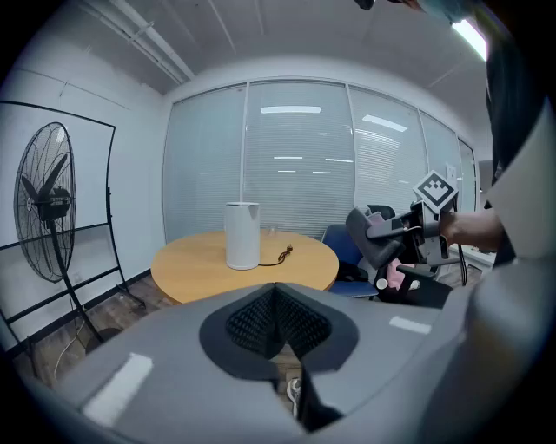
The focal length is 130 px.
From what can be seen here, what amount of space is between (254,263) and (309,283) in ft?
0.716

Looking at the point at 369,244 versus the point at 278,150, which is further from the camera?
the point at 278,150

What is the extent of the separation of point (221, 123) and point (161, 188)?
106.7 cm

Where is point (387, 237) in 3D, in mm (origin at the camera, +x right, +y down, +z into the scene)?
(211, 31, 209)

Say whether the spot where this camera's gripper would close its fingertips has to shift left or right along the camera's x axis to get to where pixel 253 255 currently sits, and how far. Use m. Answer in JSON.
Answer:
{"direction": "left", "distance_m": 0.099}

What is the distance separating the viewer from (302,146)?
1158 mm

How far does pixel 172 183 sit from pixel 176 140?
54.3 centimetres

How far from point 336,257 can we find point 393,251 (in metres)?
0.429

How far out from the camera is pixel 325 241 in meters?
1.101

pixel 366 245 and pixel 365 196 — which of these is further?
pixel 365 196

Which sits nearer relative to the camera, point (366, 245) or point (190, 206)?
point (366, 245)

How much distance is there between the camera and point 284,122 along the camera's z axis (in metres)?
1.139

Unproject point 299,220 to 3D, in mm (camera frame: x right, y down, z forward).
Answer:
(212, -2, 1243)

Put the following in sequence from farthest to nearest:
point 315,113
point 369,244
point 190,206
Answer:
1. point 190,206
2. point 315,113
3. point 369,244

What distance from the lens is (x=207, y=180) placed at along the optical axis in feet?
4.099

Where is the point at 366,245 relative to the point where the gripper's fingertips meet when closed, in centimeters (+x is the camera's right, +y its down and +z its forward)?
(18.4, 0.1, 14.0)

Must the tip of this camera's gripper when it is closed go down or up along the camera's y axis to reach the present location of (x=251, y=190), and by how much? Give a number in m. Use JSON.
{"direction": "up", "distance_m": 0.352}

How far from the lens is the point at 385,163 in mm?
1095

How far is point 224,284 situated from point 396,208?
66.42 inches

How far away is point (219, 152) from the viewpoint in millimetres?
1203

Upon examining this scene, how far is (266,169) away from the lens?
121.2 centimetres

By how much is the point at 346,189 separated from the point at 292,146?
2.183 feet

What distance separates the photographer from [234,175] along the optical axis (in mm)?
1224

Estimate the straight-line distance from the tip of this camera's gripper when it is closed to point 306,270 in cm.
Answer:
41.7

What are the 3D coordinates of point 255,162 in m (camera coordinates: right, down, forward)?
(-0.207, -0.572, 1.212)

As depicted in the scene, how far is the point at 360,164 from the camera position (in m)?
1.121

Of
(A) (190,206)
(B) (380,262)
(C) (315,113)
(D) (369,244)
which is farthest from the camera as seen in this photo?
(A) (190,206)
